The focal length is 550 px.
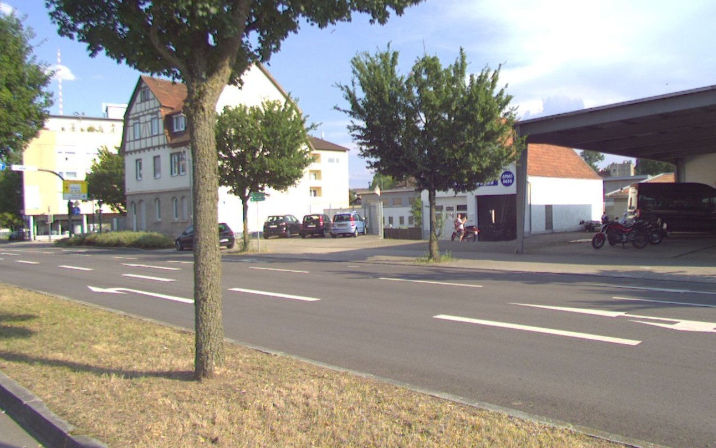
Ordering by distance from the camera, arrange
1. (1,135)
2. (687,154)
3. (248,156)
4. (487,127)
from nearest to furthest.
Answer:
(1,135), (487,127), (248,156), (687,154)

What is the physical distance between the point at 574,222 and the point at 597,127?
14.9 meters

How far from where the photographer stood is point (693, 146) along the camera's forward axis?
26.1 m

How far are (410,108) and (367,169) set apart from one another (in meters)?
3.82

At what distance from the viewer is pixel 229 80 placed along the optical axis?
14.9 feet

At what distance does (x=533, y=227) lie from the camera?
31365 millimetres

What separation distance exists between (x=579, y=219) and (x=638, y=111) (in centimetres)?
1982

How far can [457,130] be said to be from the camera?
17324 mm

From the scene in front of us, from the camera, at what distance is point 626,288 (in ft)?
36.8

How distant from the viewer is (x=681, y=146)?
26.5 metres

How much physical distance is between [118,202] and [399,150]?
38.7m

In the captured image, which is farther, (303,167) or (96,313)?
(303,167)

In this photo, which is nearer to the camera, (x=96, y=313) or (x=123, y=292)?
(x=96, y=313)

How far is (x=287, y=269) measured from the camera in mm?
18617

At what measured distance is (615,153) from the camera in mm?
26589

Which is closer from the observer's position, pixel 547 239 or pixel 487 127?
pixel 487 127

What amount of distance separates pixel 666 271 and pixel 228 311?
1099cm

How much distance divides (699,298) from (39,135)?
14.4m

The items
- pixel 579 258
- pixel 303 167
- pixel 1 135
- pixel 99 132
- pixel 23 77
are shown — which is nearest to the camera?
pixel 1 135

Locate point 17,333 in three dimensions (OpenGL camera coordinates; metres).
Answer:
(-4.24, -1.33, -7.44)

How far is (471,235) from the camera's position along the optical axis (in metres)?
33.8

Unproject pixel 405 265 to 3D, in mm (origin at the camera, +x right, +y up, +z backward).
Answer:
(1609, -1366, -18450)

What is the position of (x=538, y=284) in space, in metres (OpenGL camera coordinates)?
(4.15, -1.35, -12.33)
